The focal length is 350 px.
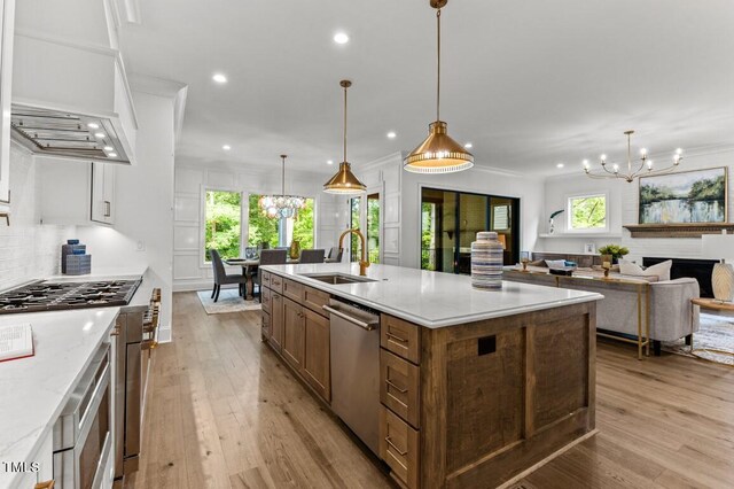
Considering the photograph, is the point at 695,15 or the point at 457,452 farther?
the point at 695,15

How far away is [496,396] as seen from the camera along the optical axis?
5.69ft

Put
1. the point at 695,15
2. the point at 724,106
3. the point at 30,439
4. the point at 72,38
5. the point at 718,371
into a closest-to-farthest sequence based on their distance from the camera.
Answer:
the point at 30,439 < the point at 72,38 < the point at 695,15 < the point at 718,371 < the point at 724,106

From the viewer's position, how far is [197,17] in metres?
2.70

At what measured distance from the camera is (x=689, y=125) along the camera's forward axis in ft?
16.5

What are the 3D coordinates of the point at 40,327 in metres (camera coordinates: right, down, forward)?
(-1.22, 0.31, 1.32)

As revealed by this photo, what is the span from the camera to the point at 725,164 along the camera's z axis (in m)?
6.03

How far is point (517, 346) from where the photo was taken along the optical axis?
5.95ft

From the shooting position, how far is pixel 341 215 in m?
9.34

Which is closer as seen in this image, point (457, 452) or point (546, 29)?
point (457, 452)

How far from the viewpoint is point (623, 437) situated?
7.13 feet

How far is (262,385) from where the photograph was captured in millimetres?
2898

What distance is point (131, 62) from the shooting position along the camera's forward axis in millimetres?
3383

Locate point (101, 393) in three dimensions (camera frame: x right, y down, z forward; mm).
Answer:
(-948, 531, 1257)

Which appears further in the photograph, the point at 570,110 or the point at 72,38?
the point at 570,110

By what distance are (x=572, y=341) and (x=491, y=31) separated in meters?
2.43

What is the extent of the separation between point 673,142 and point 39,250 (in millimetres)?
8346

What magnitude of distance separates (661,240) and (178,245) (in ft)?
31.9

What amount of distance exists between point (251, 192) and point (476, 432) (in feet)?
25.3

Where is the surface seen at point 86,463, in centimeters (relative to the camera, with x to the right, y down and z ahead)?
(-83, 65, 104)

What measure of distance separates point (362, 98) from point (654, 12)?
2698 mm

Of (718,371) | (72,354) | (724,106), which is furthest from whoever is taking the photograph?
(724,106)

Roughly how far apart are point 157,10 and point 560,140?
5.79m
